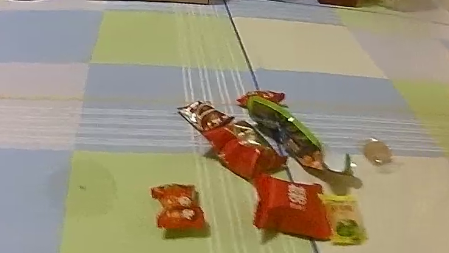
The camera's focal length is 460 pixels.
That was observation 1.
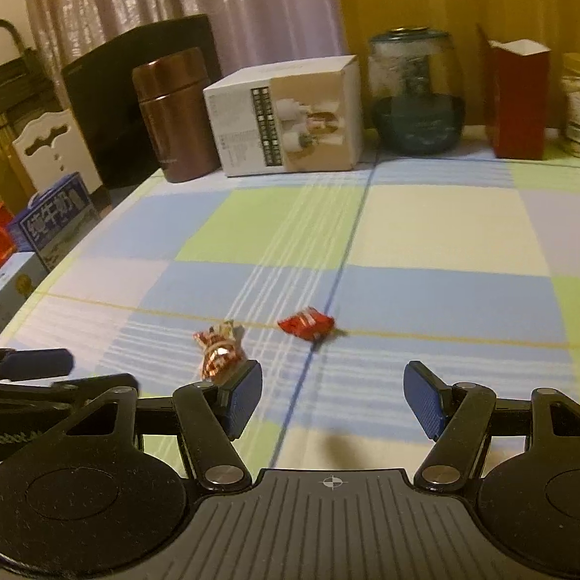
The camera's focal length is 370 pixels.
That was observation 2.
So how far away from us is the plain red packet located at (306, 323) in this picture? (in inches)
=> 9.6
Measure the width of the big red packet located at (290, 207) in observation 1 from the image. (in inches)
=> 1.4
